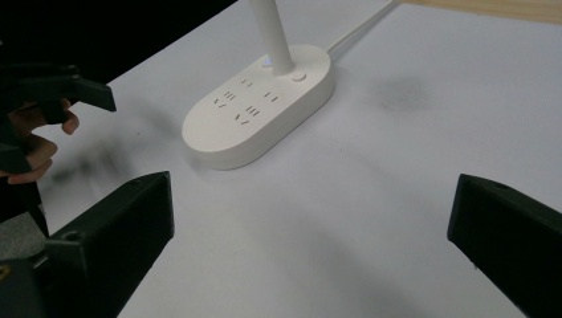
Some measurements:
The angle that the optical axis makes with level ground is 48°.
